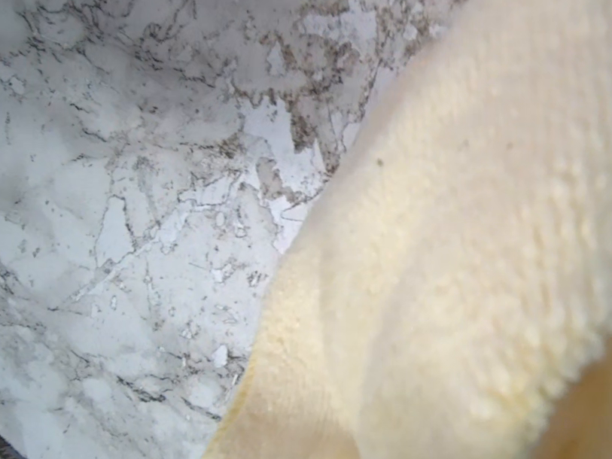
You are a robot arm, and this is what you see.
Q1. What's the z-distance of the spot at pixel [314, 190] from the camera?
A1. 18.3 cm

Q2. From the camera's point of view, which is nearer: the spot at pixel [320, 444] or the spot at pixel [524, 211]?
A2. the spot at pixel [524, 211]

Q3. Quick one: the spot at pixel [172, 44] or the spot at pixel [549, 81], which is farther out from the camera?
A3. the spot at pixel [172, 44]

